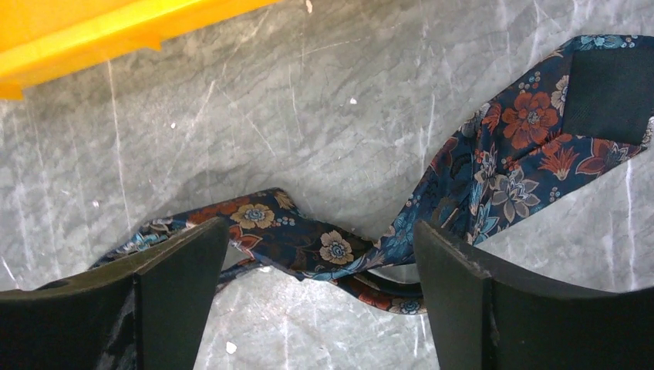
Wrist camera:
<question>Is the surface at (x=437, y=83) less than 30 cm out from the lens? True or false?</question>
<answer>true</answer>
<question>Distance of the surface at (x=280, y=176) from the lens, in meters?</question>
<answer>0.240 m</answer>
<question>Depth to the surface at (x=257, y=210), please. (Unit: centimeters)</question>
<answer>21.1 cm</answer>
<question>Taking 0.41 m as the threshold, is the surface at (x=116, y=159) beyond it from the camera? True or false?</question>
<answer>false</answer>
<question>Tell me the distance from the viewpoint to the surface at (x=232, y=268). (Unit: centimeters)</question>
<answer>25.4 cm</answer>
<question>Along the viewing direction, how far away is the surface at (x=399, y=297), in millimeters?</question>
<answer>212 mm</answer>
